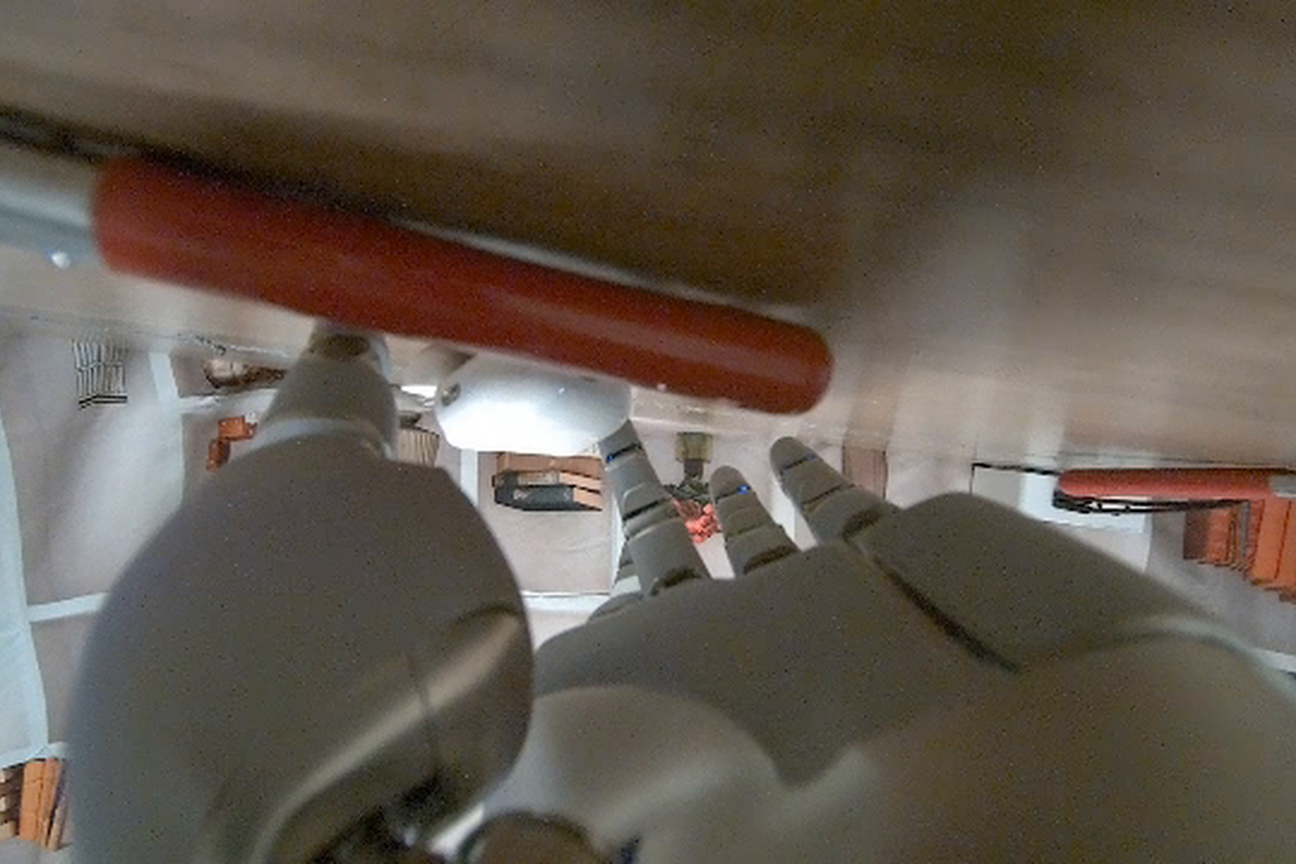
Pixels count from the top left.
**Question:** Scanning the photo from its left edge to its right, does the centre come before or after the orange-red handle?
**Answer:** After.

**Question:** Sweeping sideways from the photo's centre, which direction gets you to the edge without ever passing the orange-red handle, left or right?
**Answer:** Right.

